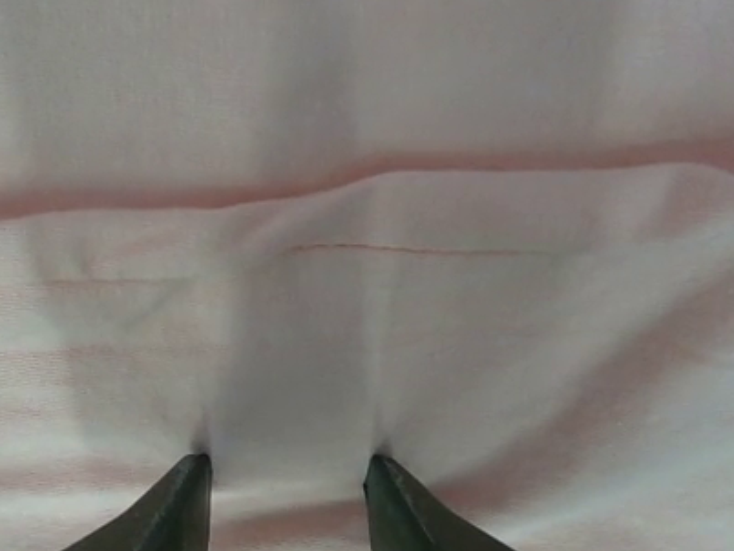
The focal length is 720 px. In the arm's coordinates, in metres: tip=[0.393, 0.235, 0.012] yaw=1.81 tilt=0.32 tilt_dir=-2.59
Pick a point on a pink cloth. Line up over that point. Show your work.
Pink cloth: at (504, 210)
Going straight down, the gripper lands at: (289, 464)
Error right in the picture ≈ 0.037 m
Error up in the picture ≈ 0.057 m
Picture right, in the arm's axes = (cos(yaw), sin(yaw)) = (cos(1.81), sin(1.81)) = (-0.237, 0.972)
Picture up, in the arm's axes = (-sin(yaw), cos(yaw)) = (-0.972, -0.237)
Move = error right × picture right + error up × picture up = 0.037 × (-0.237, 0.972) + 0.057 × (-0.972, -0.237) = (-0.064, 0.022) m
New position = tip + move = (0.393, 0.235) + (-0.064, 0.022) = (0.329, 0.257) m
Distance to move = √((-0.064)² + 0.022²) = 0.068 m
Lined up before the move (within 0.02 m)? 0.068 ≥ 0.02, so no
